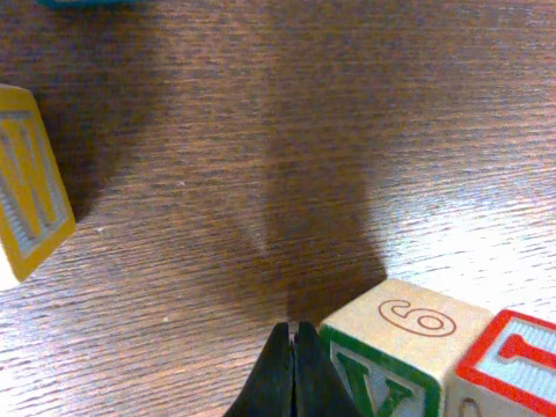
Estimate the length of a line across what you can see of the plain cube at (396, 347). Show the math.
Physical size ≈ 2.7 cm
Endpoints: (333, 315), (448, 374)
Size in pixels = √((448 - 333)² + (374 - 315)²) = 129 px
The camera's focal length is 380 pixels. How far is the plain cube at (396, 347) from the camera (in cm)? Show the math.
Depth = focal length · physical size / size in pixels = 380 · 2.7 / 129 = 8.0 cm
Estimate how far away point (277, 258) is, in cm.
9.7
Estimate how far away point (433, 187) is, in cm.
10.4
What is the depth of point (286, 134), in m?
0.090
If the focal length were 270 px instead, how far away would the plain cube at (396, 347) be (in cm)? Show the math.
Depth = focal length · physical size / size in pixels = 270 · 2.7 / 129 = 5.7 cm
